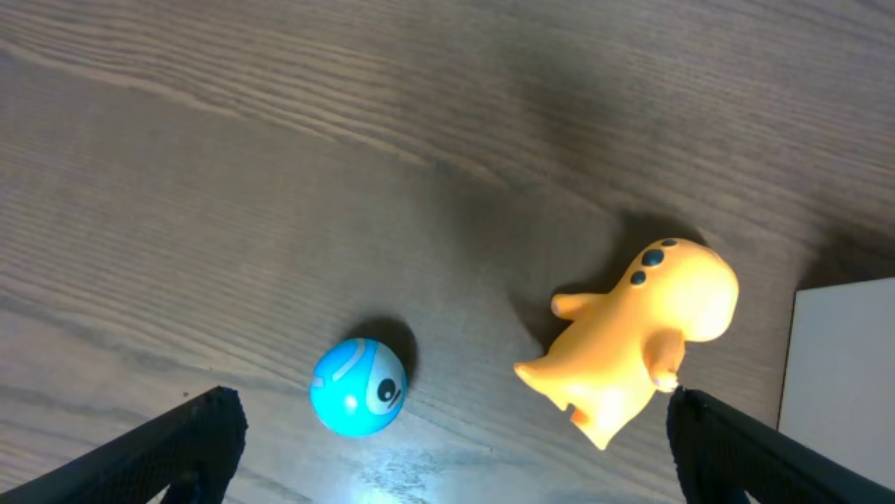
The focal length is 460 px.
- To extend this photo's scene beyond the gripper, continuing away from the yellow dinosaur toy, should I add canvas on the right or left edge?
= left
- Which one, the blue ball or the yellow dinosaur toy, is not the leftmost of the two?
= the yellow dinosaur toy
